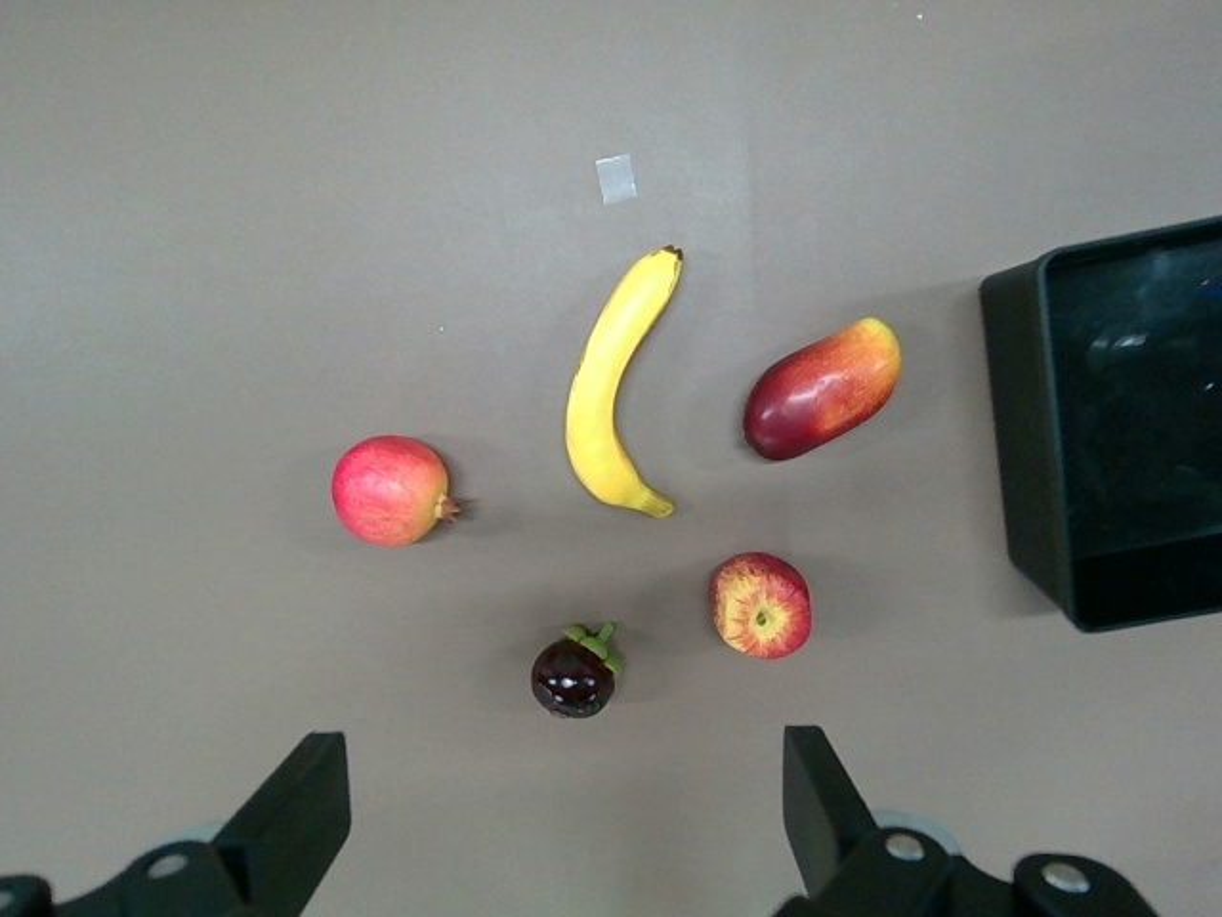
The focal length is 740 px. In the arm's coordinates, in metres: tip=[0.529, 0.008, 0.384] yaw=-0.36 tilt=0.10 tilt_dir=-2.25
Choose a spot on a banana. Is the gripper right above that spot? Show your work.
Banana: at (600, 459)
Going straight down, the gripper lands at: (619, 459)
Error right in the picture: about -0.013 m
Error up in the picture: about 0.001 m
Picture right, in the arm's axes = (cos(yaw), sin(yaw)) = (cos(-0.36), sin(-0.36)) = (0.936, -0.352)
Picture up, in the arm's axes = (-sin(yaw), cos(yaw)) = (0.352, 0.936)
Move = error right * picture right + error up * picture up = -0.013 * (0.936, -0.352) + 0.001 * (0.352, 0.936) = (-0.012, 0.006) m
Target = tip + move = (0.529, 0.008) + (-0.012, 0.006) = (0.517, 0.014) m
Distance to move = sqrt((-0.012)^2 + 0.006^2) = 0.013 m
Lined up (within 0.02 m)? 0.013 < 0.02, so yes
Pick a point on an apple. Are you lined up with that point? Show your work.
Apple: at (760, 597)
Going straight down, the gripper lands at: (619, 459)
Error right in the picture: about 0.095 m
Error up in the picture: about -0.087 m
Picture right, in the arm's axes = (cos(yaw), sin(yaw)) = (cos(-0.36), sin(-0.36)) = (0.936, -0.352)
Picture up, in the arm's axes = (-sin(yaw), cos(yaw)) = (0.352, 0.936)
Move = error right * picture right + error up * picture up = 0.095 * (0.936, -0.352) + (-0.087) * (0.352, 0.936) = (0.058, -0.115) m
Target = tip + move = (0.529, 0.008) + (0.058, -0.115) = (0.587, -0.107) m
Distance to move = sqrt(0.058^2 + (-0.115)^2) = 0.129 m
Lined up (within 0.02 m)? 0.129 >= 0.02, so no
